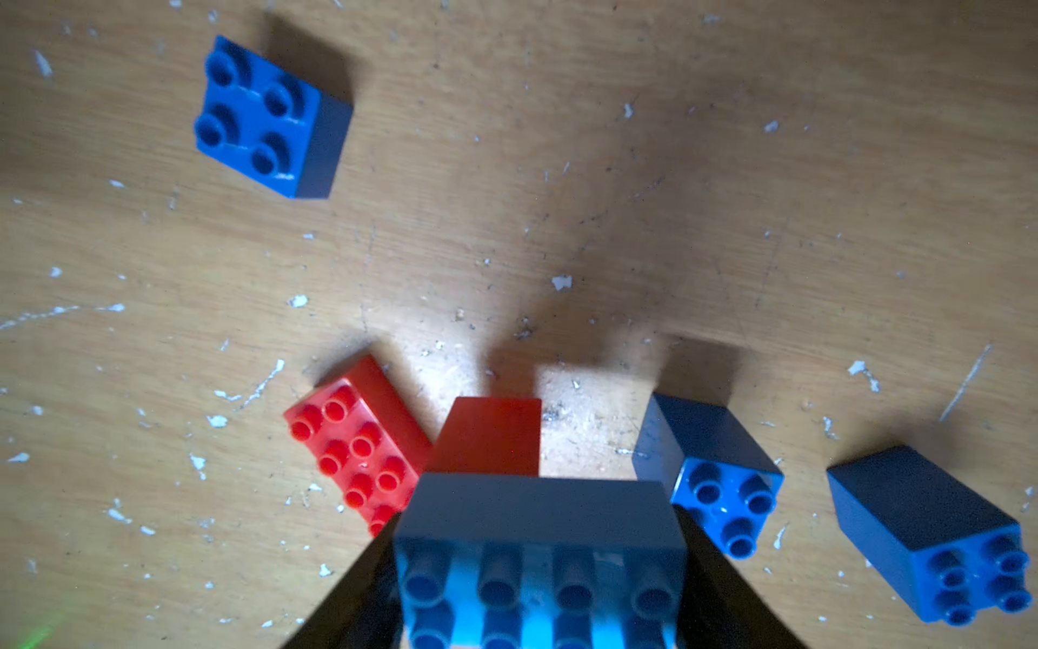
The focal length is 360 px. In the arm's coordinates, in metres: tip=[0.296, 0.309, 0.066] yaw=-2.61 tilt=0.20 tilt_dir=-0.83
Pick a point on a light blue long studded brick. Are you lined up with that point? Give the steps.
Light blue long studded brick: pixel (535, 562)
Where the gripper would land: (526, 530)
Offset right in the picture ≈ 0.003 m
Offset up in the picture ≈ 0.015 m (as if seen from straight overhead; perspective puts the point's pixel below the landing spot)
Picture right, in the arm's axes = (cos(yaw), sin(yaw)) = (cos(-2.61), sin(-2.61)) = (-0.862, -0.507)
Picture up, in the arm's axes = (-sin(yaw), cos(yaw)) = (0.507, -0.862)
Move = offset right × picture right + offset up × picture up = 0.003 × (-0.862, -0.507) + 0.015 × (0.507, -0.862) = (0.005, -0.014) m
Goal = tip + move = (0.296, 0.309) + (0.005, -0.014) = (0.301, 0.295) m
Length of the move = √(0.005² + (-0.014)²) = 0.015 m
Lined up (within 0.02 m)? 0.015 < 0.02, so yes
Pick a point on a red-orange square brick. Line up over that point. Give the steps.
Red-orange square brick: pixel (354, 424)
Where the gripper would land: (526, 530)
Offset right in the picture ≈ -0.067 m
Offset up in the picture ≈ 0.003 m
Picture right, in the arm's axes = (cos(yaw), sin(yaw)) = (cos(-2.61), sin(-2.61)) = (-0.862, -0.507)
Picture up, in the arm's axes = (-sin(yaw), cos(yaw)) = (0.507, -0.862)
Move = offset right × picture right + offset up × picture up = -0.067 × (-0.862, -0.507) + 0.003 × (0.507, -0.862) = (0.059, 0.031) m
Goal = tip + move = (0.296, 0.309) + (0.059, 0.031) = (0.355, 0.340) m
Length of the move = √(0.059² + 0.031²) = 0.067 m
Lined up already (within 0.02 m)? 0.067 ≥ 0.02, so no
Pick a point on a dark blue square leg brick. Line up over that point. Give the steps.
Dark blue square leg brick: pixel (272, 127)
Where the gripper would land: (526, 530)
Offset right in the picture ≈ -0.077 m
Offset up in the picture ≈ 0.098 m
Picture right, in the arm's axes = (cos(yaw), sin(yaw)) = (cos(-2.61), sin(-2.61)) = (-0.862, -0.507)
Picture up, in the arm's axes = (-sin(yaw), cos(yaw)) = (0.507, -0.862)
Move = offset right × picture right + offset up × picture up = -0.077 × (-0.862, -0.507) + 0.098 × (0.507, -0.862) = (0.116, -0.045) m
Goal = tip + move = (0.296, 0.309) + (0.116, -0.045) = (0.412, 0.264) m
Length of the move = √(0.116² + (-0.045)²) = 0.124 m
Lined up already (within 0.02 m)? 0.124 ≥ 0.02, so no
